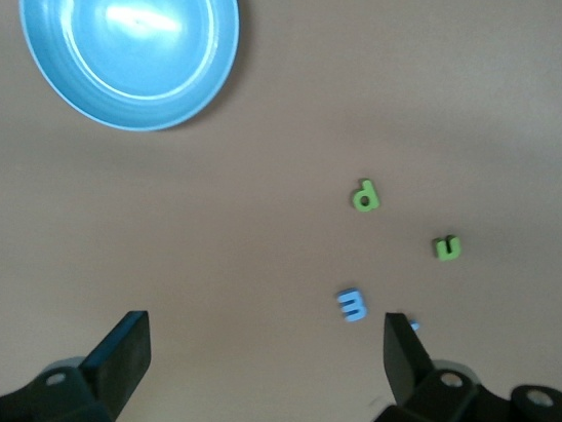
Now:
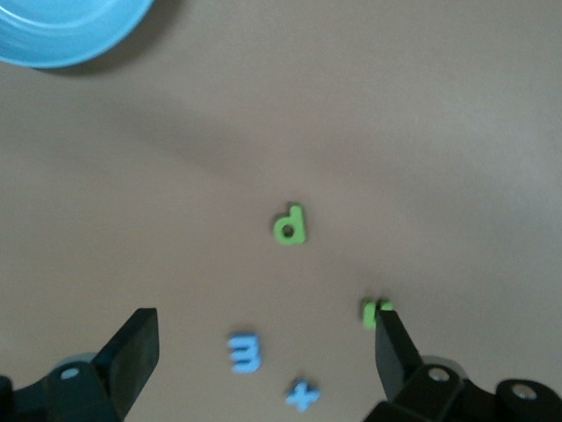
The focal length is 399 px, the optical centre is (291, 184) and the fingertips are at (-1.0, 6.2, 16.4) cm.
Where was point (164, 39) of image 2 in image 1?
[242, 83]
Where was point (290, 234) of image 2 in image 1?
[366, 203]
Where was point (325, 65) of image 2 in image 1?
[363, 70]
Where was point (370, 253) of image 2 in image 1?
[431, 202]
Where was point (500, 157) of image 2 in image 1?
[513, 103]
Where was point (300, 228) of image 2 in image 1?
[374, 196]
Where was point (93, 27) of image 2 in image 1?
[192, 89]
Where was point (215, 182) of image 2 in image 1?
[300, 178]
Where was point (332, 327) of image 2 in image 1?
[416, 268]
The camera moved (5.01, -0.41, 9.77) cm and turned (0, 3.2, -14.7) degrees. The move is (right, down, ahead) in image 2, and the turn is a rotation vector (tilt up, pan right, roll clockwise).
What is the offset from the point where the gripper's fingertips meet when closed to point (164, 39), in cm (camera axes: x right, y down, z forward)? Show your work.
Match in image 1: (242, 83)
Lens distortion: small
With the camera's turn undone = (242, 83) rotated by (0, -3.2, 14.7) degrees = (247, 70)
Parallax in x = 247 - 164 = 83 px
Pixels from centre = 247 - 291 = -44 px
Depth = (focal length * move right - pixels from centre * move ahead) / parallax = (399 * 5.01 - (-44) * 9.77) / 83 = (1998.99 - (-429.88)) / 83 = 2428.87 / 83 = 29.3 cm
Right of the camera = (x - centre x) * depth / focal length = (164 - 291) * 29.3 / 399 = -9.3 cm
Down from the camera = (y - centre y) * depth / focal length = (39 - 184) * 29.3 / 399 = -10.6 cm
From the fingertips = (right, down, depth) - fingertips = (-9.3, -10.6, 29.3) - (-1.0, 6.2, 16.4) = (-8.3, -16.8, 12.9) cm
Between the fingers? no
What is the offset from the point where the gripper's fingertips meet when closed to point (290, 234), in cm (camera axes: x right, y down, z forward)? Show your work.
Match in image 1: (366, 203)
Lens distortion: small
With the camera's turn undone = (366, 203) rotated by (0, -3.2, 14.7) degrees = (336, 218)
Parallax in x = 336 - 290 = 46 px
Pixels from centre = 336 - 291 = 45 px
Depth = (focal length * move right - pixels from centre * move ahead) / parallax = (399 * 5.01 - 45 * 9.77) / 46 = (1998.99 - 439.65) / 46 = 1559.34 / 46 = 33.9 cm
Right of the camera = (x - centre x) * depth / focal length = (290 - 291) * 33.9 / 399 = -0.1 cm
Down from the camera = (y - centre y) * depth / focal length = (234 - 184) * 33.9 / 399 = 4.2 cm
From the fingertips = (right, down, depth) - fingertips = (-0.1, 4.2, 33.9) - (-1.0, 6.2, 16.4) = (0.9, -2.0, 17.5) cm
Between the fingers? no
